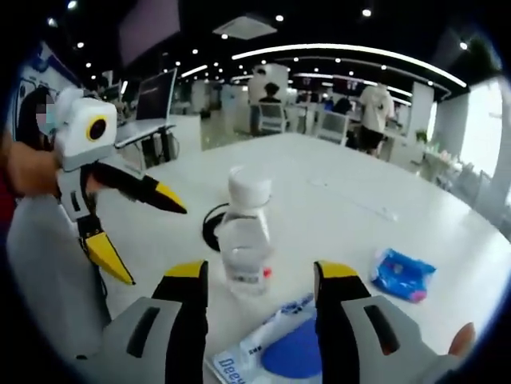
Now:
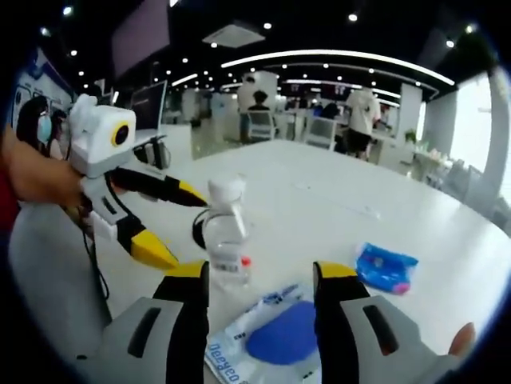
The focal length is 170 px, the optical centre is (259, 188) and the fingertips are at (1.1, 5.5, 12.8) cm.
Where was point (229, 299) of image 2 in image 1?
[245, 310]
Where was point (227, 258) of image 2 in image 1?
[246, 266]
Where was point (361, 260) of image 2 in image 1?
[382, 266]
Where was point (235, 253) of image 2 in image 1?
[253, 260]
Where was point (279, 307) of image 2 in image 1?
[298, 317]
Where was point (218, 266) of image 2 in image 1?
[235, 279]
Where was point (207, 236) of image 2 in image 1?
[222, 239]
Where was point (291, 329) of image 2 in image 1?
[310, 340]
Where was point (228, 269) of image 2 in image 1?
[247, 279]
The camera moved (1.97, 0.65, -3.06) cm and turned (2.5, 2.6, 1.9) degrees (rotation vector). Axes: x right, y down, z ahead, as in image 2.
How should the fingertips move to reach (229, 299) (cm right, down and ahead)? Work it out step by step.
Same point in image 1: (245, 310)
Lens distortion: too large to triangulate
Depth ≈ 20.5 cm
Right of the camera ≈ -4.3 cm
Down from the camera ≈ 16.0 cm
From the fingertips = (right, down, depth) − fingertips = (-4.3, 16.0, 20.5) − (1.1, 5.5, 12.8) = (-5.4, 10.5, 7.7) cm
Between the fingers? no
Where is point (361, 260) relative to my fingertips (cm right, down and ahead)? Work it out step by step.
Same point in image 1: (382, 266)
Lens distortion: too large to triangulate
Depth ≈ 23.8 cm
Right of the camera ≈ 17.8 cm
Down from the camera ≈ 12.5 cm
From the fingertips = (right, down, depth) − fingertips = (17.8, 12.5, 23.8) − (1.1, 5.5, 12.8) = (16.7, 7.0, 11.0) cm
Between the fingers? no
